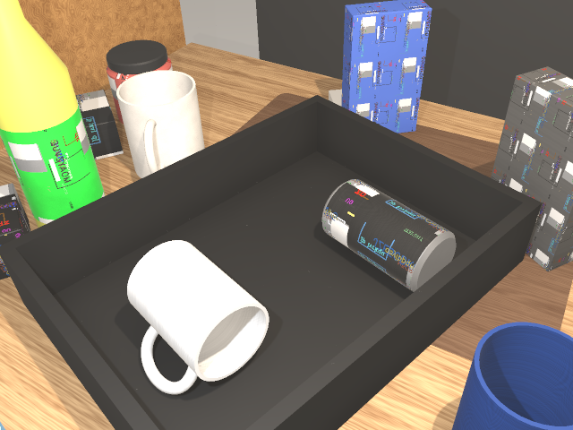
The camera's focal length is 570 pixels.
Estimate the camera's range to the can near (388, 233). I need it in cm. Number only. 52.5
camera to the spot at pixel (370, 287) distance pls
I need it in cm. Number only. 55.3
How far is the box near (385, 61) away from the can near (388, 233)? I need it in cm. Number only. 27.1
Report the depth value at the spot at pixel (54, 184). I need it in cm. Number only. 55.0
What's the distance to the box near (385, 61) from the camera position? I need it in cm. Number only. 69.8
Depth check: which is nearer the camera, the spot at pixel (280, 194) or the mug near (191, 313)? mug near (191, 313)
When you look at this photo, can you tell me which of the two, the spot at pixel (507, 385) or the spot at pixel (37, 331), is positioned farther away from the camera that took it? spot at pixel (37, 331)
